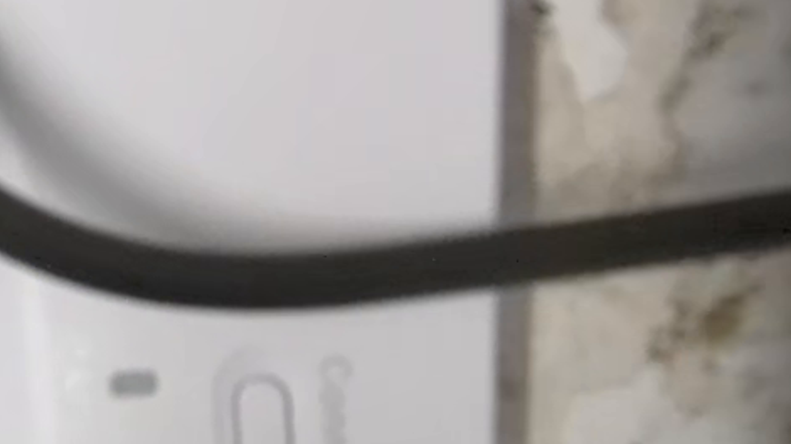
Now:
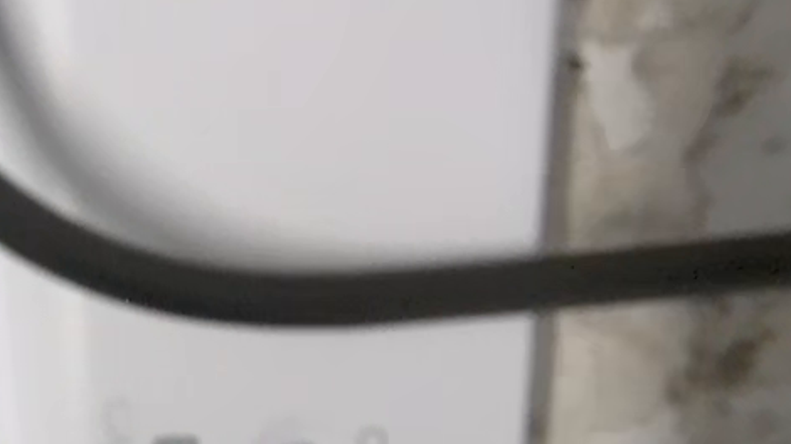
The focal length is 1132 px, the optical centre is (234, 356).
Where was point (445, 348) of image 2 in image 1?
[406, 309]
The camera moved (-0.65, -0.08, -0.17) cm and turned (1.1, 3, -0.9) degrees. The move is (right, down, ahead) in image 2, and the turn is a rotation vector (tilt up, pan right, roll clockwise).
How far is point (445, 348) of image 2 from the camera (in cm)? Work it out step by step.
Match in image 1: (406, 309)
Lens distortion: small
Without the rotation = (406, 309) rotated by (-1.1, -3, 0.9) degrees = (346, 333)
Parallax in x = 346 - 445 = -99 px
Pixels from centre = 346 - 234 = 112 px
Depth = (focal length * move right - pixels from centre * move ahead) / parallax = (1132 * (-0.65) - 112 * (-0.17)) / (-99) = (-735.8 - (-19.04)) / (-99) = -716.76 / (-99) = 7.2 cm
